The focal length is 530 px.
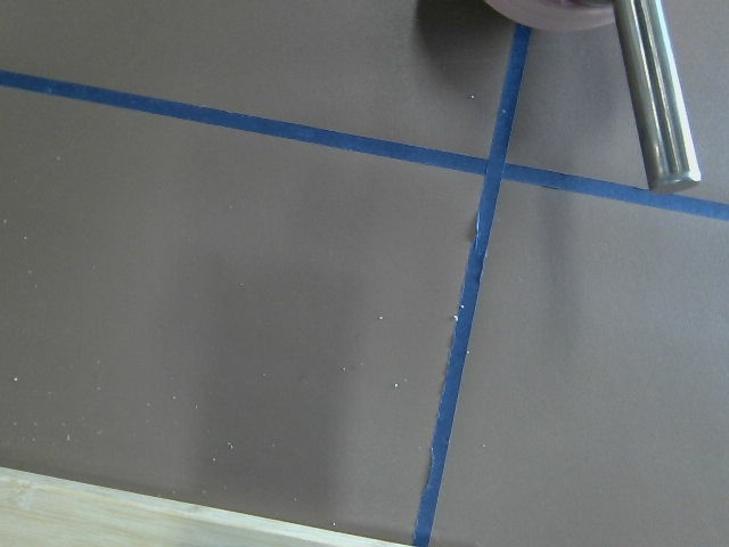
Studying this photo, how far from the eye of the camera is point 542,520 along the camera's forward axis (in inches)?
12.78

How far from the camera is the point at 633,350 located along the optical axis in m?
0.323

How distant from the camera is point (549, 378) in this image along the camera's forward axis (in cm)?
32.5

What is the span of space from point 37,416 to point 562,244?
0.351 meters

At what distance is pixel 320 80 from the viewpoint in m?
0.331

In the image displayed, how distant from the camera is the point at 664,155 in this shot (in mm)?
212

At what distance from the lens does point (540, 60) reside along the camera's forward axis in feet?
1.067

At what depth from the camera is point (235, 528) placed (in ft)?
1.040

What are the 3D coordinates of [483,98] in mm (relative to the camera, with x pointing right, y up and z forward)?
(73, 107, 326)

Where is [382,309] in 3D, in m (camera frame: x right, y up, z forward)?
(0.010, -0.024, 0.329)

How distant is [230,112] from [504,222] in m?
0.185

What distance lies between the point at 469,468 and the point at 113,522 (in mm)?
220

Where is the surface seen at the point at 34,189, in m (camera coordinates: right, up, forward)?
(-0.213, 0.053, 0.338)

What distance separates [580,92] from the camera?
324mm

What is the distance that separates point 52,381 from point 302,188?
0.203 meters

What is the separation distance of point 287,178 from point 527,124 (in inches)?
6.02

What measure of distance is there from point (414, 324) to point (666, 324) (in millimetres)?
154

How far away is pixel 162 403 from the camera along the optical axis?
1.099 ft
